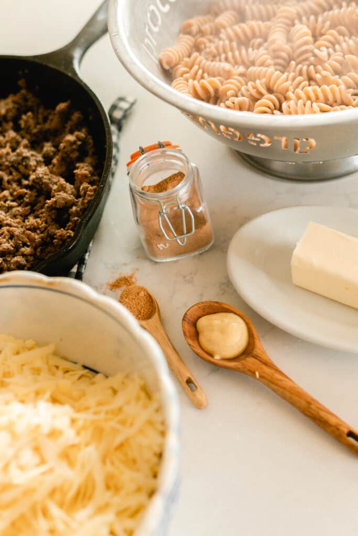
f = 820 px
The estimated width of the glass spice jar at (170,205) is 0.052 meters.
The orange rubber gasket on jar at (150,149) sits 0.622 meters from the camera.
